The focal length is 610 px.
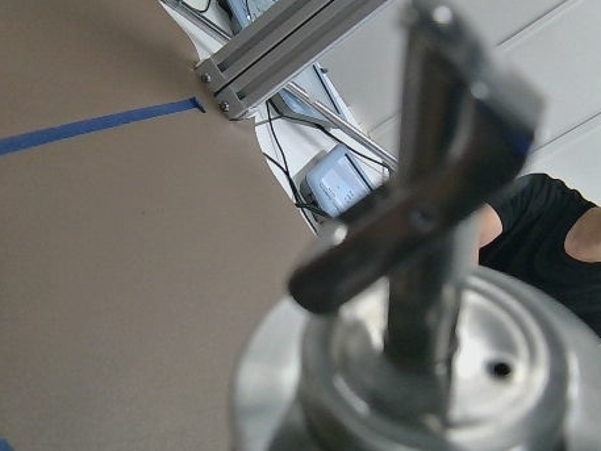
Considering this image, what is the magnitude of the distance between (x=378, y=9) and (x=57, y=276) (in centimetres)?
34.8

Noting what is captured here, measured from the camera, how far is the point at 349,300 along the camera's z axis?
0.439 feet

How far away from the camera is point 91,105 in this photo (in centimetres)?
46.3

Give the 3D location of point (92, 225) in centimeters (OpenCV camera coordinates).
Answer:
(-13.4, 0.0, 40.3)

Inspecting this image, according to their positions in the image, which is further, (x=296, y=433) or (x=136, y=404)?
(x=136, y=404)

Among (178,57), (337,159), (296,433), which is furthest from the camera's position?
(337,159)

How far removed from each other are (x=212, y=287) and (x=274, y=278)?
0.09 meters

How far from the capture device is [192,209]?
1.634ft

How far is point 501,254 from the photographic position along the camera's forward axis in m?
1.44

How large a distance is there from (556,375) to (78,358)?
0.28 meters

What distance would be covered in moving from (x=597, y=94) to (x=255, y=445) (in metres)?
2.43

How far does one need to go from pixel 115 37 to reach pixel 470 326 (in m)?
0.47

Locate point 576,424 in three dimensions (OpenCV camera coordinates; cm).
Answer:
(6.4, 4.6, 13.6)

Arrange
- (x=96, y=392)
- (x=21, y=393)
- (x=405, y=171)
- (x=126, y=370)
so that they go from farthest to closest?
(x=126, y=370), (x=96, y=392), (x=21, y=393), (x=405, y=171)

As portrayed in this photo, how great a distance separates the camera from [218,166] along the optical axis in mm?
562

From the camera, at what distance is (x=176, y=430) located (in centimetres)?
37.4

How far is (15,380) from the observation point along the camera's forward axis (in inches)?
12.20

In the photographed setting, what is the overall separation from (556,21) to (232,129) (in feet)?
6.47

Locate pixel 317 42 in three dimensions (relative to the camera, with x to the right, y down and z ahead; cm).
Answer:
(1.6, -16.7, 55.5)

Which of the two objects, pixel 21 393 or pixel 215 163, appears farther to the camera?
pixel 215 163

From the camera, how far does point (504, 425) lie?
13.0cm

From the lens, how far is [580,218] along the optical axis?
140.5cm

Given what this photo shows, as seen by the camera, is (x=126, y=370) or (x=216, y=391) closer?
(x=126, y=370)
